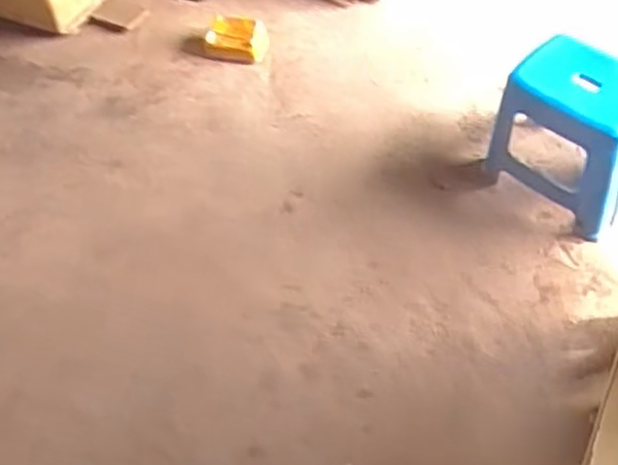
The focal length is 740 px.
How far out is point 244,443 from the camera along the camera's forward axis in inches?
62.45

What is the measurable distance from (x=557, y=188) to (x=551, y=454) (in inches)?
25.74

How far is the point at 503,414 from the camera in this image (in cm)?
147.8

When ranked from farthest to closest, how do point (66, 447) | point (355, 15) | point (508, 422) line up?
point (355, 15), point (66, 447), point (508, 422)

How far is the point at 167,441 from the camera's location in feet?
5.311

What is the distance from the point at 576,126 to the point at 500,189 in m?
0.315

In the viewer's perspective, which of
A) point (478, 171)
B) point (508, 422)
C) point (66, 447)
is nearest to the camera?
point (508, 422)

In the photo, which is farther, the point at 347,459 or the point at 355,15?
the point at 355,15

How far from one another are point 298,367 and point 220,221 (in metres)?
0.471

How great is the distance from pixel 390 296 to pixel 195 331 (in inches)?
18.06

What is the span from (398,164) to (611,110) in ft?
1.862

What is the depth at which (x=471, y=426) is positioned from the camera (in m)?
1.471

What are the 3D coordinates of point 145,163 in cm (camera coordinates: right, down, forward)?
(-42.9, -18.2, 207.7)

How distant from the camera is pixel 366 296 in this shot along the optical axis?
171.5 centimetres

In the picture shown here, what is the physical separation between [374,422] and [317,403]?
133 mm

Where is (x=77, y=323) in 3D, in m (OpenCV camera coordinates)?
(-0.526, 0.213, 1.789)

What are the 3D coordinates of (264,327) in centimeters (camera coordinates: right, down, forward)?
(-9.9, 21.9, 171.8)

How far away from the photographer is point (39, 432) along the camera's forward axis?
5.364ft

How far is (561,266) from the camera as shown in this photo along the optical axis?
1.694 metres

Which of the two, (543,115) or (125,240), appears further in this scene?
(125,240)

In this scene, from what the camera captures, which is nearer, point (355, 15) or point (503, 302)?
point (503, 302)

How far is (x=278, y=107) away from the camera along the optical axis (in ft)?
6.956

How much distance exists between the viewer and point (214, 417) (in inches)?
64.48
